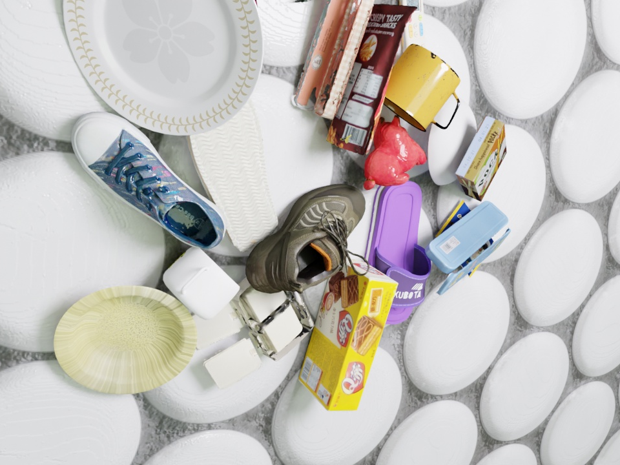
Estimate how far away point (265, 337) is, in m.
0.893
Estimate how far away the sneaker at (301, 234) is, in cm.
86.9
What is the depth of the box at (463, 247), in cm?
104.6
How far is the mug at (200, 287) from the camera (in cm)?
82.4
